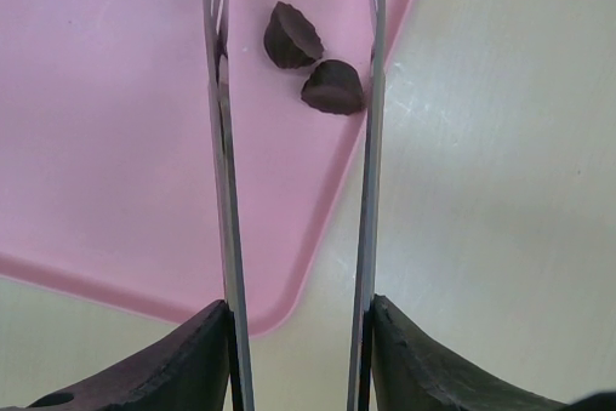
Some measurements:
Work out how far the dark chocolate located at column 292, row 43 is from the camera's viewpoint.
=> 212 mm
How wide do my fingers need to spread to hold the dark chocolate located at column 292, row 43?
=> 26 mm
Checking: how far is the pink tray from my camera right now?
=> 238 mm
